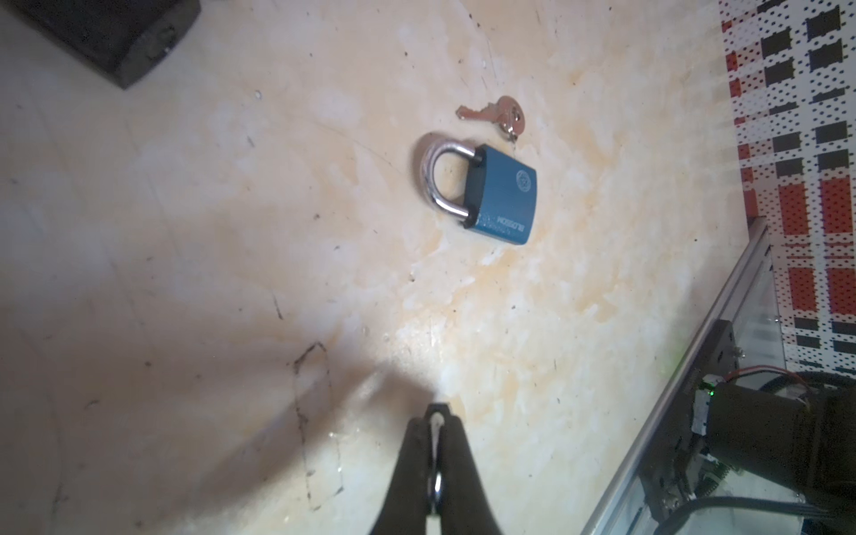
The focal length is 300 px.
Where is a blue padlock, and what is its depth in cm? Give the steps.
Location: (500, 190)
Edges: (420, 168), (535, 206)
Apparent size = sqrt((535 - 420)^2 + (206 - 168)^2) = 121 px
Physical size ≈ 5.9 cm
Depth = focal length * physical size / apparent size = 300 * 5.9 / 121 = 14.6 cm
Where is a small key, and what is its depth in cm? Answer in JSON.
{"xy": [504, 112], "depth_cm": 15.5}
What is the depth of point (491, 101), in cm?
15.2
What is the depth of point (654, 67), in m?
0.24
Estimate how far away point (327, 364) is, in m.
0.11
